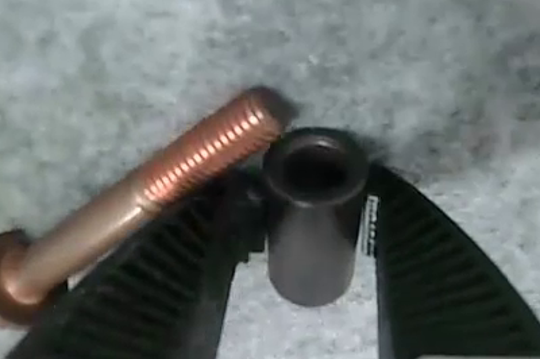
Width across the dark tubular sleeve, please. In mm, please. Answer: 15 mm
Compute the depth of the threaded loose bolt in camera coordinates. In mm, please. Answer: 110 mm
